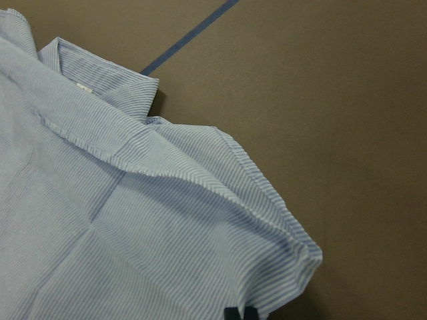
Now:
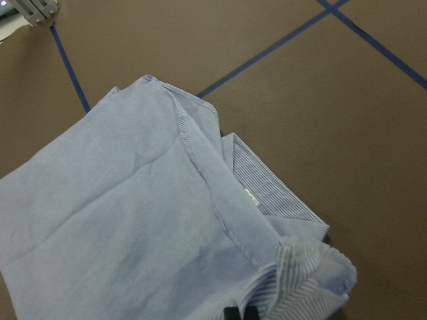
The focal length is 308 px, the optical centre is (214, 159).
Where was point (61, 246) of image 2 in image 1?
out of view
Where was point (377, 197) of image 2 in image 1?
out of view
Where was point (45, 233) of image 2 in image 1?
out of view
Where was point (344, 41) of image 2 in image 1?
out of view
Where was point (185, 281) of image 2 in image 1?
out of view
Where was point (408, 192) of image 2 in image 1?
out of view
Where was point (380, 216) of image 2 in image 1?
out of view
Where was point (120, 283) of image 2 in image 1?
out of view
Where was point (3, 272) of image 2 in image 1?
out of view
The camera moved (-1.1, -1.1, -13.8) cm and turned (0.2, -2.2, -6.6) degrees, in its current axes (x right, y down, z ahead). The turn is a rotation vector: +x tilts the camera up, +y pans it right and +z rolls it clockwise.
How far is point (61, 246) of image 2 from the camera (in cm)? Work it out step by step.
Same point in image 1: out of view, so can't triangulate
Depth: about 41.1 cm
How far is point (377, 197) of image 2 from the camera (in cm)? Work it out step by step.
Same point in image 1: out of view, so can't triangulate
Depth: about 33.5 cm
